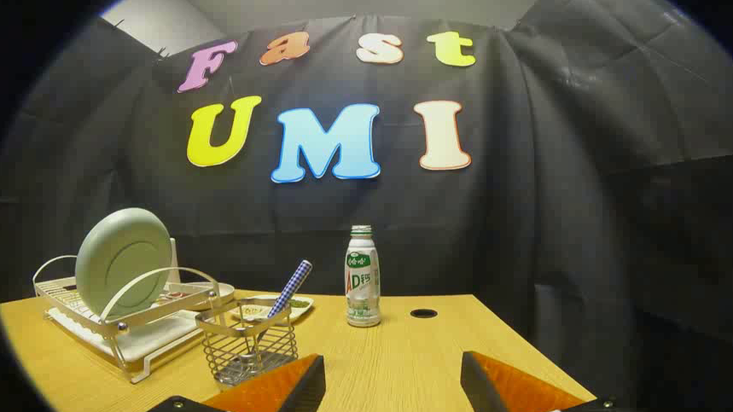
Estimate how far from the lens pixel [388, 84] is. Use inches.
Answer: The camera is 35.8 inches from pixel [388, 84].
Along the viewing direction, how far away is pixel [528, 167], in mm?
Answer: Approximately 780 millimetres.
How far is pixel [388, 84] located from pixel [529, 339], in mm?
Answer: I get 1070 millimetres.
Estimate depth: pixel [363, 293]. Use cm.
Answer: 45.0 centimetres or so.
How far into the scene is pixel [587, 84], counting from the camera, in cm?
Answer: The camera is 57.3 centimetres from pixel [587, 84].
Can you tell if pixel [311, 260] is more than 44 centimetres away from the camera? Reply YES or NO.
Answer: YES
